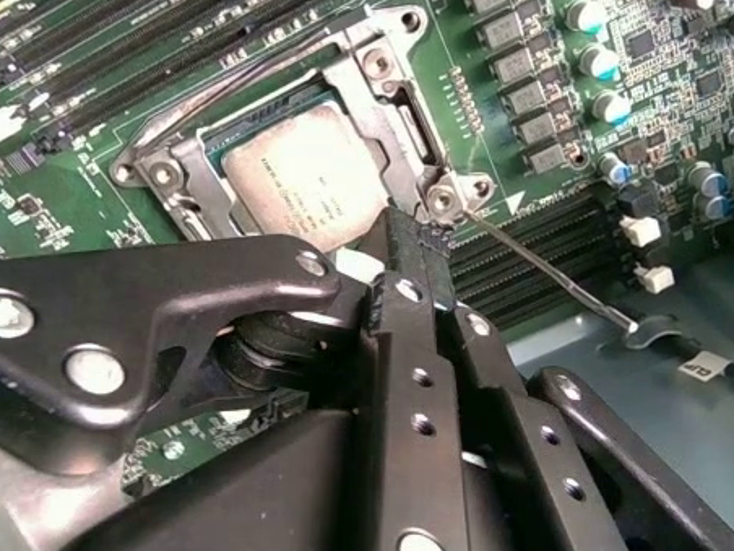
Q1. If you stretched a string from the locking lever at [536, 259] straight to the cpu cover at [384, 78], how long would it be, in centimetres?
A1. 8.1 centimetres

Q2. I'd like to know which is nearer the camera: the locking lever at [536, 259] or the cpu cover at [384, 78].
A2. the cpu cover

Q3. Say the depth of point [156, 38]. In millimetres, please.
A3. 172 millimetres

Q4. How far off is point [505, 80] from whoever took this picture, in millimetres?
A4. 183 millimetres

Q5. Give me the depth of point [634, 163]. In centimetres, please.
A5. 20.6 centimetres

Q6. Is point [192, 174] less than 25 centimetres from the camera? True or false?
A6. true

